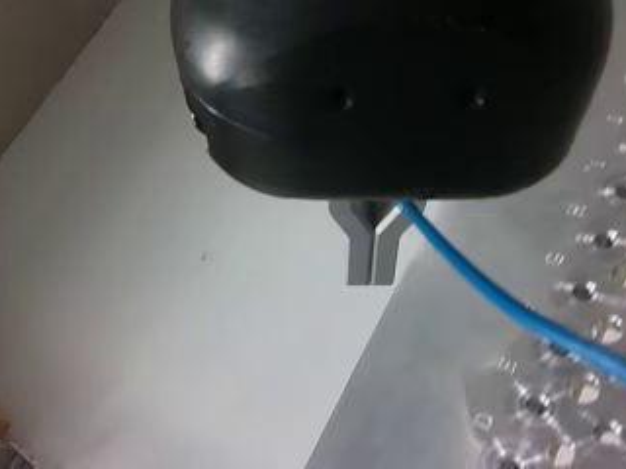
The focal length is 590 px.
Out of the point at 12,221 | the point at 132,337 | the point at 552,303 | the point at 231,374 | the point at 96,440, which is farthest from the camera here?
the point at 12,221

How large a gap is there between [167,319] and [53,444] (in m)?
0.35

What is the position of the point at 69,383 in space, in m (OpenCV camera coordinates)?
(-0.539, 0.332, 1.322)

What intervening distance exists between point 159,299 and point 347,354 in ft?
1.66

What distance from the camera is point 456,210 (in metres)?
0.23

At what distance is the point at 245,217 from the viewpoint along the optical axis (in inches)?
52.44

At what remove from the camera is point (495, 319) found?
0.646 ft

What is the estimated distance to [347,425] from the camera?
20.2 centimetres

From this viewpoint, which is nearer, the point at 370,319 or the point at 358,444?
the point at 358,444

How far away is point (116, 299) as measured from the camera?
1.40 m

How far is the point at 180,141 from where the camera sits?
5.355 feet

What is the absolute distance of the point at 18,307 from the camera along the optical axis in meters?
1.58

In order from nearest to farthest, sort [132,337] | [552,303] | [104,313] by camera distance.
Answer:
[552,303] → [132,337] → [104,313]

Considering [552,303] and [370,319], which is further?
[370,319]

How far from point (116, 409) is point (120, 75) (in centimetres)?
123.8

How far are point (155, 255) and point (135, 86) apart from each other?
0.76m

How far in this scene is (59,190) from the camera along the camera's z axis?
5.946ft

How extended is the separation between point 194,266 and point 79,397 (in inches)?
14.63

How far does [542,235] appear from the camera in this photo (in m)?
0.20

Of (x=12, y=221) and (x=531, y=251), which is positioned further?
(x=12, y=221)

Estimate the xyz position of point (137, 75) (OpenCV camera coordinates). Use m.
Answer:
(-0.570, -0.519, 1.973)

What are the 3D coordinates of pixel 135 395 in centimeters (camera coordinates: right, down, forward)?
(-36.0, 32.9, 121.1)

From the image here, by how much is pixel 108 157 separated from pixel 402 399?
5.646ft
